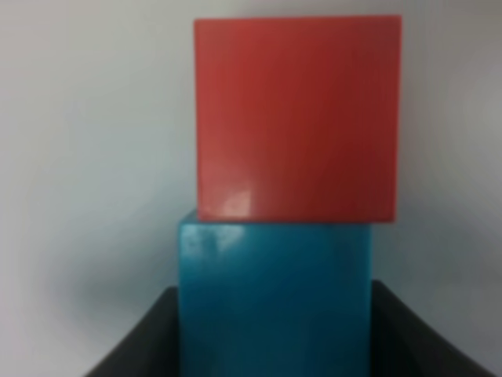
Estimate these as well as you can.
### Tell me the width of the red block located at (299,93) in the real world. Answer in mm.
approximately 41 mm

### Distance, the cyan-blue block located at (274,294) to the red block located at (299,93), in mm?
approximately 43 mm

